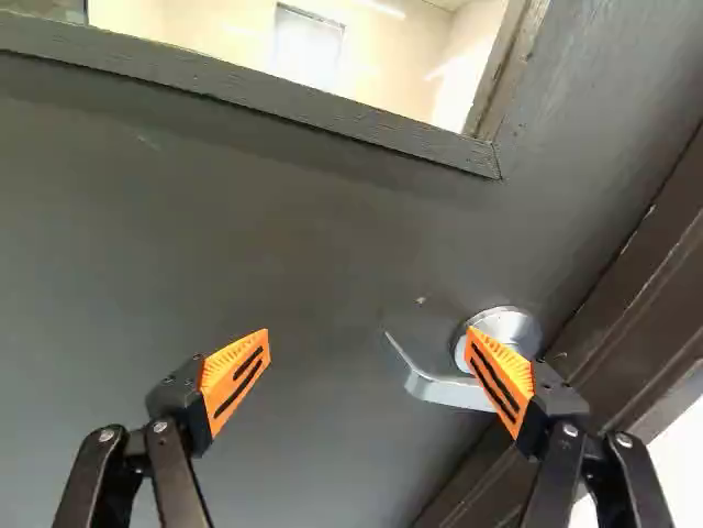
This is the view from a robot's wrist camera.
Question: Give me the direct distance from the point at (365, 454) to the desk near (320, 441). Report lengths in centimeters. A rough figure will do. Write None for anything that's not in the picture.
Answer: None

Question: Point to the handle, then give the depth in centimeters. Write None for anything that's not in the picture.
Answer: (442, 388), 19 centimeters

